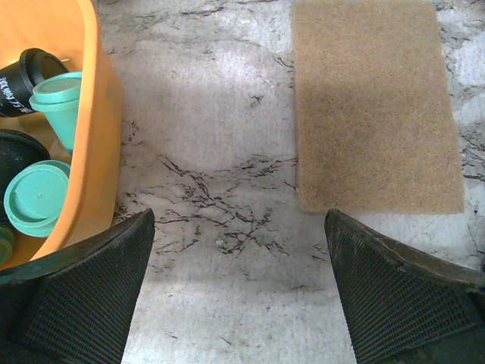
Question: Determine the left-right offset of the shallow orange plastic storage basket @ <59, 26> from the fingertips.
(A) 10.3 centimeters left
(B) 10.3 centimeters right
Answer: (A) 10.3 centimeters left

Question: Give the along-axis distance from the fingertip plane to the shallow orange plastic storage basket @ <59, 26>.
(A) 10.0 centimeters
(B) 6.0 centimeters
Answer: (A) 10.0 centimeters

